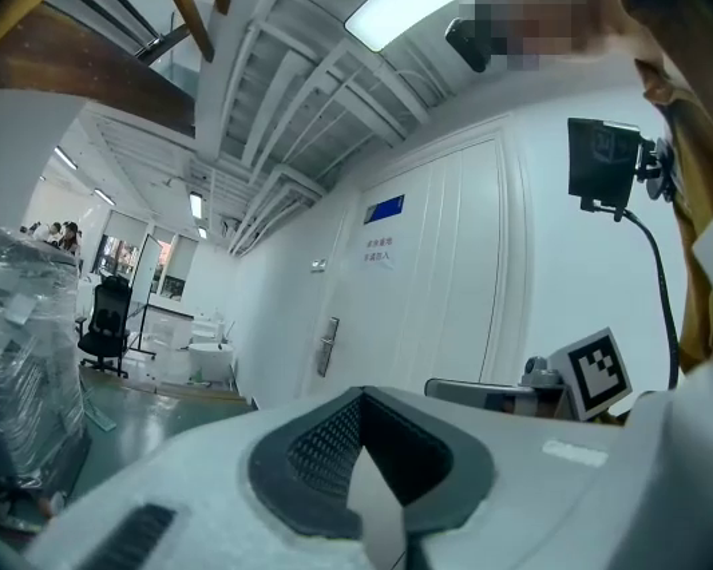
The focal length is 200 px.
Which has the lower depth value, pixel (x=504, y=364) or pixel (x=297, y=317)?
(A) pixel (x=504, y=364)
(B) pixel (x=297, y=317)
(A)
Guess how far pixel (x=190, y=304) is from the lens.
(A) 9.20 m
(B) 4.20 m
(B)
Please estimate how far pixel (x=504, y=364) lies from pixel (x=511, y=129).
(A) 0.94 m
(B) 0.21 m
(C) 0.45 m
(A)
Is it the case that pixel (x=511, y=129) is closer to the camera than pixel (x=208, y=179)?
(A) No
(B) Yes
(B)
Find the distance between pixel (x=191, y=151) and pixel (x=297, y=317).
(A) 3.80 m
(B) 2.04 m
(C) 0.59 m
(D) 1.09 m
(B)
